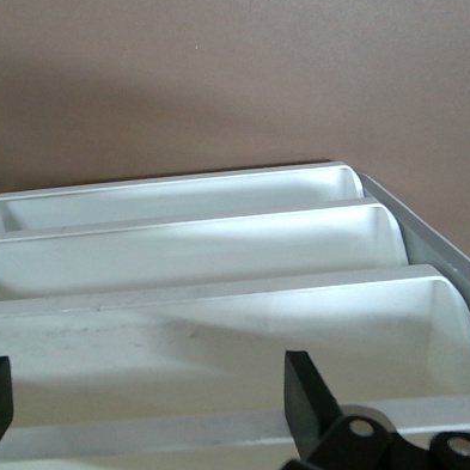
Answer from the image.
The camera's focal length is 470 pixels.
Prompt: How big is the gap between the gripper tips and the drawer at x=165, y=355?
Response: Approximately 43 millimetres.

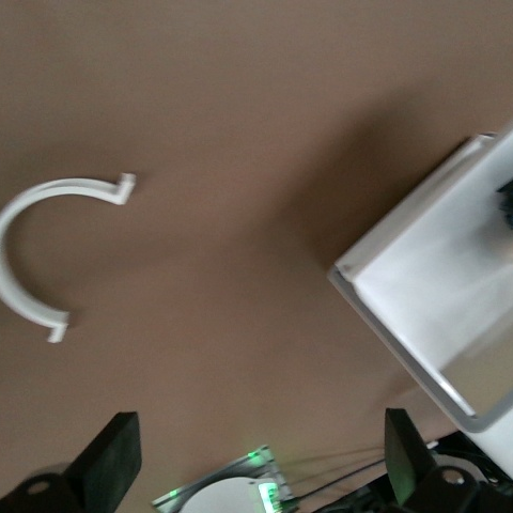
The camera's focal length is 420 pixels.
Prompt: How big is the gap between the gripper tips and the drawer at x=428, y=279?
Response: Approximately 219 millimetres.

